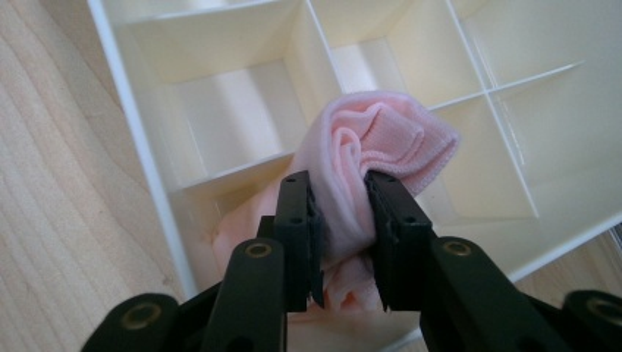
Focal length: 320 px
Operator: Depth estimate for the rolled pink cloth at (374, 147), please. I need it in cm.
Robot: 10.6 centimetres, roughly.
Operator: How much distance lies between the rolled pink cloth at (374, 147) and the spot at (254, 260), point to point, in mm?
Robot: Roughly 59 millimetres in a straight line.
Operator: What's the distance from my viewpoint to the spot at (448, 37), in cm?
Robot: Roughly 14.7 centimetres.
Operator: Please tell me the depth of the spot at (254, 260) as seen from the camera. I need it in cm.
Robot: The depth is 6.5 centimetres.
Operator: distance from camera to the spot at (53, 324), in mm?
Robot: Maybe 127 millimetres.
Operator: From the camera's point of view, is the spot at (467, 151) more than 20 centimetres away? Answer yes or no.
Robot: No
